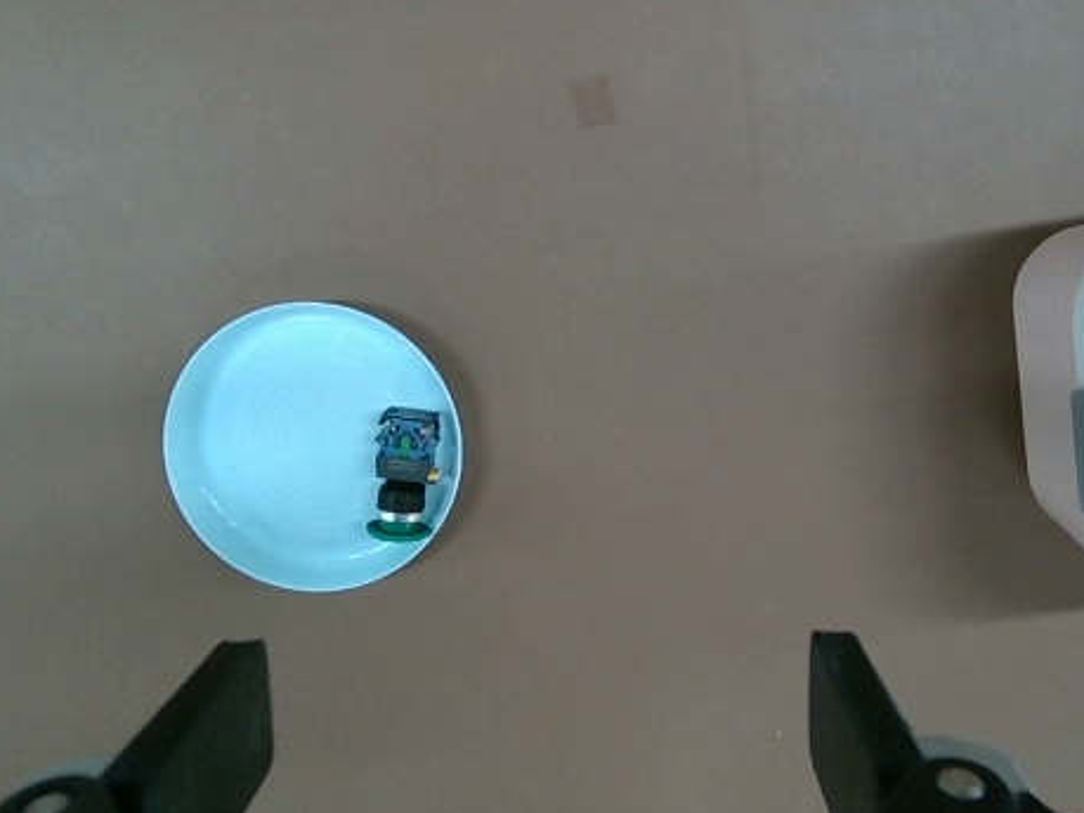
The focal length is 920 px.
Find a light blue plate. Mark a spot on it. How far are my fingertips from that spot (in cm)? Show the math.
Where the fingertips would meet: at (545, 651), depth ≈ 16.4 cm
Light blue plate: at (277, 402), depth ≈ 57.8 cm
Forward = object depth - fingertip depth = 57.8 - 16.4 = 41.4 cm
Right of the fingertips ≈ -19.5 cm
Down from the fingertips ≈ -0.1 cm
Distance = √(forward² + right² + down²) = √(41.4² + (-19.5)² + (-0.1)²) = 45.8 cm
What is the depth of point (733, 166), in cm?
56.2
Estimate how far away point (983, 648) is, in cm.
59.9
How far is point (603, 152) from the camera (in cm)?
56.1
